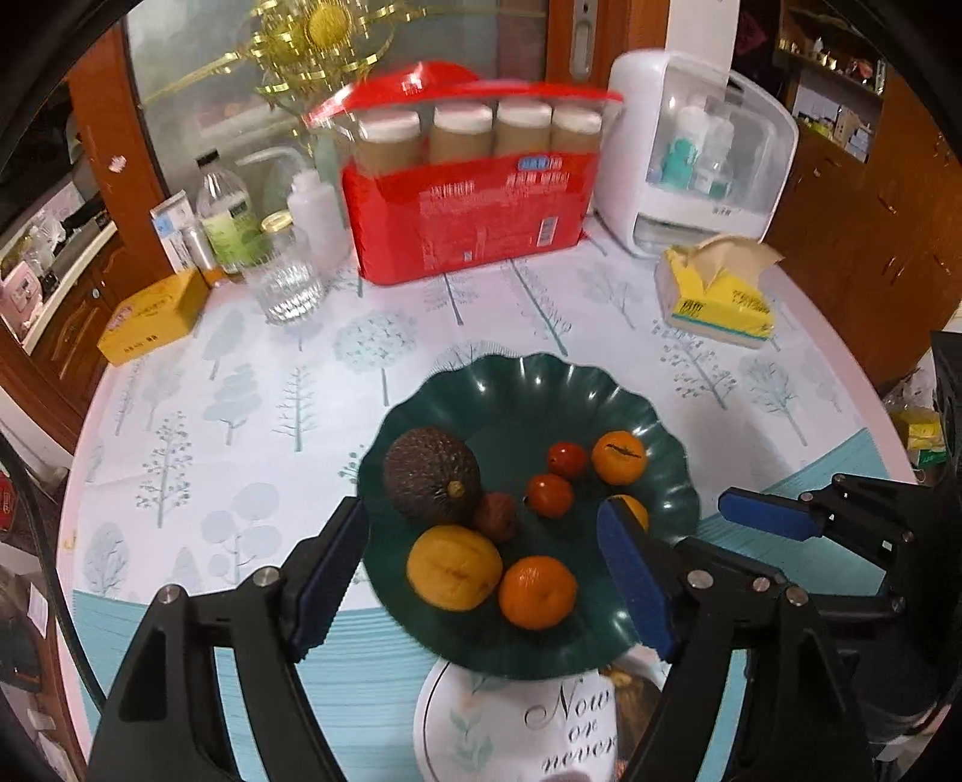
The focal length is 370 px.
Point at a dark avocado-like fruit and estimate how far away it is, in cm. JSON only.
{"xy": [432, 476], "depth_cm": 20.1}
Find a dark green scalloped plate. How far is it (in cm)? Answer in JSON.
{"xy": [509, 408], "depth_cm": 29.3}
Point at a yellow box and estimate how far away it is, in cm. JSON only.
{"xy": [178, 310], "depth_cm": 34.2}
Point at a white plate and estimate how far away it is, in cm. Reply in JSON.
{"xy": [536, 715], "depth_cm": 17.3}
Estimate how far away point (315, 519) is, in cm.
24.9
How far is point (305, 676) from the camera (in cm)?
18.2
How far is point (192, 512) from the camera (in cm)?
24.2
